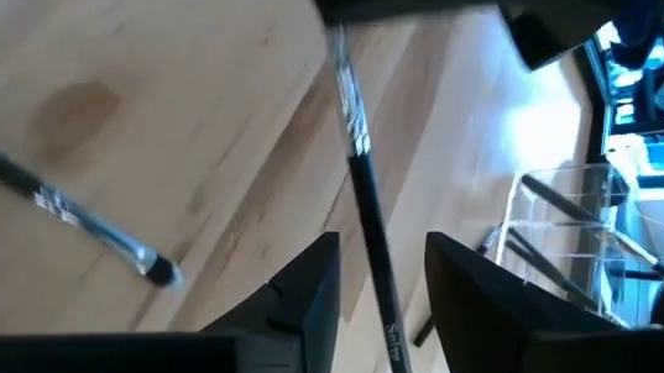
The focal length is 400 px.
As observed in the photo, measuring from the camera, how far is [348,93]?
96 mm

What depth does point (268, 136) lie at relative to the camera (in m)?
0.181

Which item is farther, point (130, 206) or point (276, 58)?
point (276, 58)

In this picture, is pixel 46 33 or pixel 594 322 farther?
pixel 46 33

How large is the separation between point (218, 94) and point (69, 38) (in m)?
0.052

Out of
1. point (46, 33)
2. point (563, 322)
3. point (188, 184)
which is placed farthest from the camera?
point (188, 184)

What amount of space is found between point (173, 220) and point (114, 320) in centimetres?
3.7

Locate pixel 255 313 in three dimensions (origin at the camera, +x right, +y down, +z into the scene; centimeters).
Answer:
(-1.2, 2.0, 6.3)

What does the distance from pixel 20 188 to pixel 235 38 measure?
0.095 m

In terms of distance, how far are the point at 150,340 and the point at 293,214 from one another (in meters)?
0.153

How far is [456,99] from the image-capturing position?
29.9 cm

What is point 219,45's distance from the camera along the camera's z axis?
0.166 m

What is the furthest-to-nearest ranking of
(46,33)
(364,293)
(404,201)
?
(404,201) > (364,293) > (46,33)

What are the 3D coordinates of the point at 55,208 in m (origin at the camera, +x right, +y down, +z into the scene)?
(-0.083, 0.006, 0.124)

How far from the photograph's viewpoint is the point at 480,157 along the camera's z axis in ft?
1.055

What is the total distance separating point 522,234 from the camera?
14.30 inches

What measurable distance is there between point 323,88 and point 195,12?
70 millimetres

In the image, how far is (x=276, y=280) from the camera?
0.075m

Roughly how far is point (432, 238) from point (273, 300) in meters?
0.049

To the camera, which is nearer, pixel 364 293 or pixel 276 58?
pixel 276 58

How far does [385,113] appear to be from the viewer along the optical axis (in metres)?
0.239

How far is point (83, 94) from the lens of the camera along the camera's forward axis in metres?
0.132

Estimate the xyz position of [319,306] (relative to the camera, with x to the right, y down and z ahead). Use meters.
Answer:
(-0.002, 0.020, 0.069)
